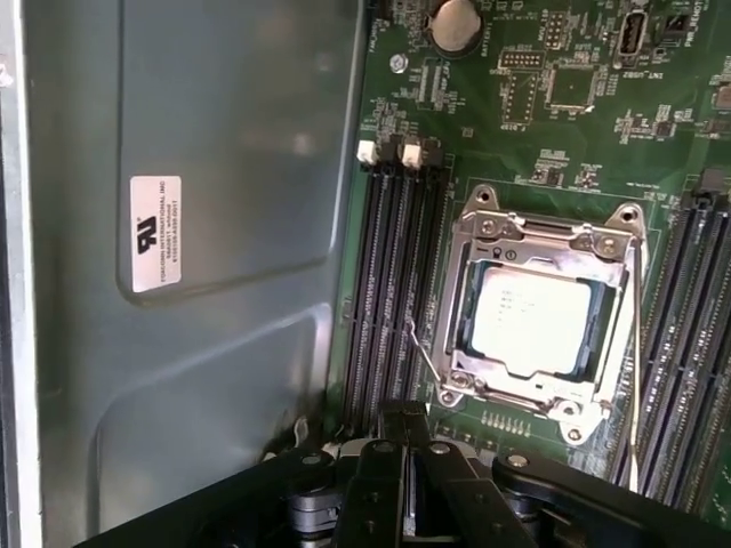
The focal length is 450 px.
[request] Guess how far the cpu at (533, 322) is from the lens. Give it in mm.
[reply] Roughly 184 mm
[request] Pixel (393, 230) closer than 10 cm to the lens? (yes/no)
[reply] No
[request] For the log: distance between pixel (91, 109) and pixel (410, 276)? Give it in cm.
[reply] Roughly 14.3 cm
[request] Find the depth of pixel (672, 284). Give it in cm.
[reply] Roughly 16.9 cm
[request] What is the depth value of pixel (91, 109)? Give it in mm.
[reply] Roughly 95 mm
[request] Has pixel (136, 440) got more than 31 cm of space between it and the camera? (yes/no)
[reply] No
